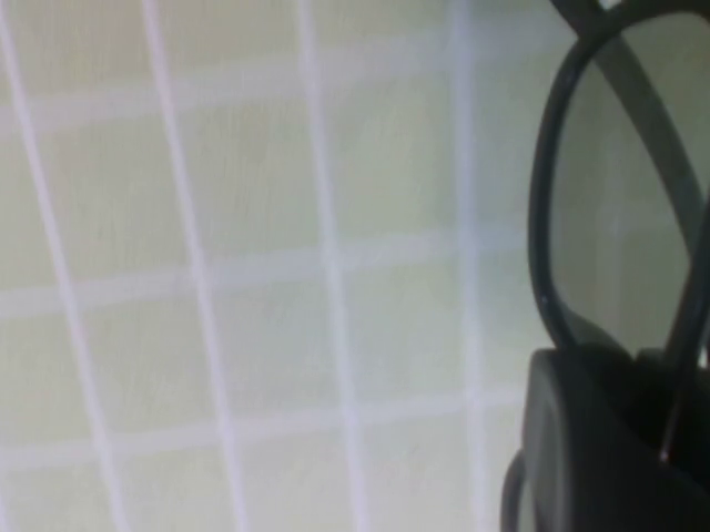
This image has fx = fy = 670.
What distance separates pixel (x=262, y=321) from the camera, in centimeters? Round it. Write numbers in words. twenty-two centimetres
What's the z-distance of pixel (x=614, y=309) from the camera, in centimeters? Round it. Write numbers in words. twenty-two centimetres
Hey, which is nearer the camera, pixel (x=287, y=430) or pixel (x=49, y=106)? pixel (x=49, y=106)
